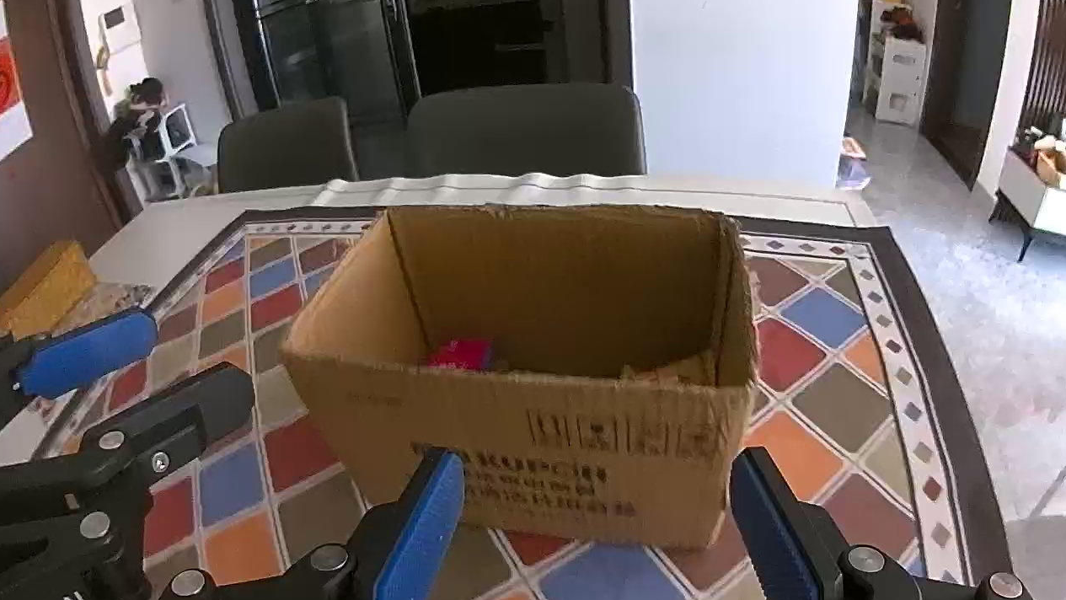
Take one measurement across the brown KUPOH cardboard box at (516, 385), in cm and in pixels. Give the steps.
Actual span ≈ 19.7 cm
Opposite edges: (506, 527), (529, 206)
Span in pixels = sqrt((529 - 506)^2 + (527 - 206)^2) = 322 px
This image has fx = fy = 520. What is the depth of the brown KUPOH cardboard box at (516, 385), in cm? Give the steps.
Depth = focal length * actual span / span in pixels = 520 * 19.7 / 322 = 31.8 cm
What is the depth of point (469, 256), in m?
0.342
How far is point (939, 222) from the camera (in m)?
1.943
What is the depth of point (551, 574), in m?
0.284
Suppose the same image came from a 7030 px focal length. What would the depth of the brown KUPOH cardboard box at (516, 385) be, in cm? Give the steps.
Depth = focal length * actual span / span in pixels = 7030 * 19.7 / 322 = 430.1 cm
